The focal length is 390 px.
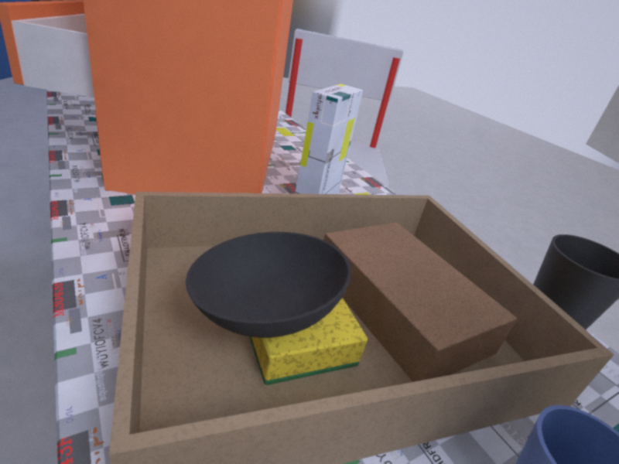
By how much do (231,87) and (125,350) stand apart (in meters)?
0.36

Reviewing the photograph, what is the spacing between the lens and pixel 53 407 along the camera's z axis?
965mm

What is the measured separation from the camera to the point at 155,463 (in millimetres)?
222

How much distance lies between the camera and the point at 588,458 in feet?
0.92

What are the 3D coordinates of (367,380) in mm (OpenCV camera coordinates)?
(54, 139, 362)

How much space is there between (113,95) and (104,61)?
0.04m

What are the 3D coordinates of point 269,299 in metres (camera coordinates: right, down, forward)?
(-0.038, 0.064, 0.368)

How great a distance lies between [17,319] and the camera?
1167 millimetres

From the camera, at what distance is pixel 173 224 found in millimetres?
466

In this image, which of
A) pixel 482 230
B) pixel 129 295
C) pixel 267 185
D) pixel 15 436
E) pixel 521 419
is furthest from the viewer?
pixel 482 230

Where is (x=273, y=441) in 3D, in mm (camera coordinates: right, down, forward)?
(-23, 134, 248)

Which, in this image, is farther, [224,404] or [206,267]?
[206,267]

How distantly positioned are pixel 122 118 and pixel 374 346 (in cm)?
43.4

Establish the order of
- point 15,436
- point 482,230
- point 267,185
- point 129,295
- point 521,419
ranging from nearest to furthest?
point 129,295 < point 521,419 < point 267,185 < point 15,436 < point 482,230

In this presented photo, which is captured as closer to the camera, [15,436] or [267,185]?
[267,185]

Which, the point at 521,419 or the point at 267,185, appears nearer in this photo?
the point at 521,419

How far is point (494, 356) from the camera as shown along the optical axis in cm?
41.8

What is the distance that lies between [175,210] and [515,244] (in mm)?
2131

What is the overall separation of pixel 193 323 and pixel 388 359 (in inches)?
7.80

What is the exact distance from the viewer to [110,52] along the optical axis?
0.48 metres

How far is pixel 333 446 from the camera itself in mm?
276

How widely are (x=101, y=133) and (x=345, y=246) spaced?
36.8cm

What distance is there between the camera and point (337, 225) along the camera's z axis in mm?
544
